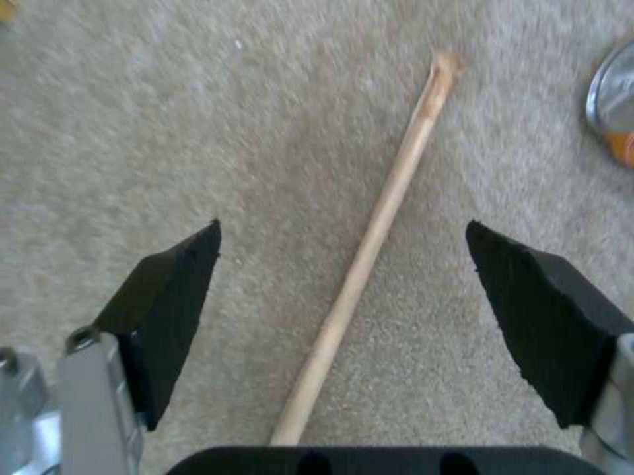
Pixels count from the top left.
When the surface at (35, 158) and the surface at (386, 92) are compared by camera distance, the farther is the surface at (35, 158).
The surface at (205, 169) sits 26.5 centimeters from the camera.
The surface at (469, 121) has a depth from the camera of 23.4 centimeters.
